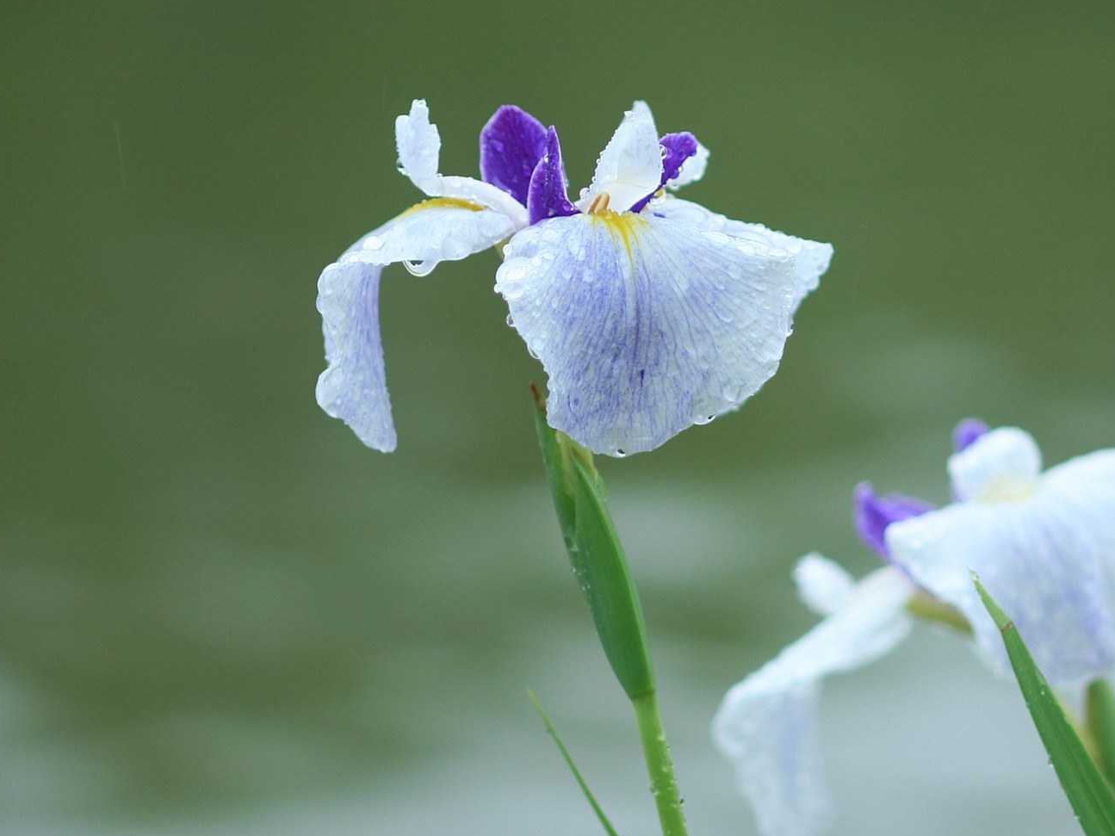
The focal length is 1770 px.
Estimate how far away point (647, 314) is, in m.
0.408
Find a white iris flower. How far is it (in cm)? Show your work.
Pixel: (580, 283)
Endpoints: (327, 269), (814, 288)
Span in the image = √((814 − 327)² + (288 − 269)²) = 487 px
Actual span ≈ 11.4 cm
Depth = focal length × actual span ÷ span in the image = 1770 × 11.4 ÷ 487 = 41.4 cm
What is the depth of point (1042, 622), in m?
0.512
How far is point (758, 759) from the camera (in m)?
0.608
